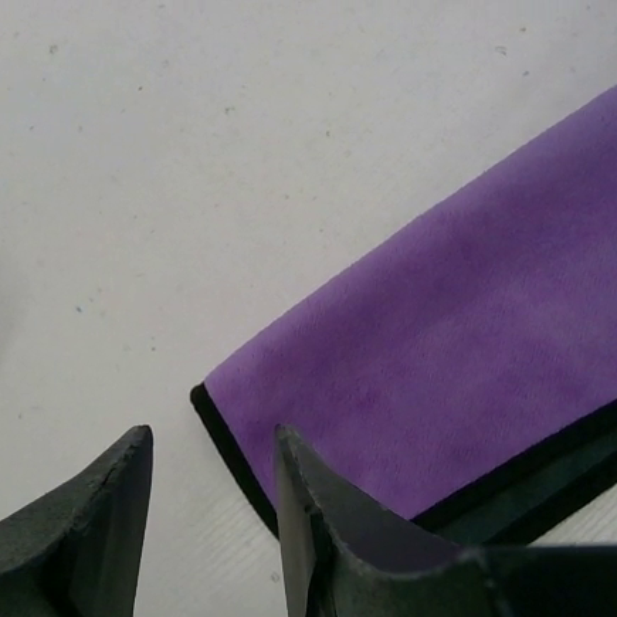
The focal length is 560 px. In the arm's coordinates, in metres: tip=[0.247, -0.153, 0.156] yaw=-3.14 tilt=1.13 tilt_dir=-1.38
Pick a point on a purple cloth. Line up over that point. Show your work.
Purple cloth: pixel (526, 302)
Spot straight below the gripper: (329, 458)
Offset right in the picture ≈ 0.098 m
Offset up in the picture ≈ 0.071 m
Picture right, in the arm's axes = (cos(yaw), sin(yaw)) = (cos(-3.14), sin(-3.14)) = (-1.000, -0.002)
Picture up, in the arm's axes = (-sin(yaw), cos(yaw)) = (0.002, -1.000)
Move = offset right * picture right + offset up * picture up = 0.098 * (-1.000, -0.002) + 0.071 * (0.002, -1.000) = (-0.098, -0.071) m
Goal = tip + move = (0.247, -0.153) + (-0.098, -0.071) = (0.149, -0.224) m
Distance to move = sqrt((-0.098)^2 + (-0.071)^2) = 0.121 m
Lined up to begin with (within 0.02 m)? 0.121 >= 0.02, so no
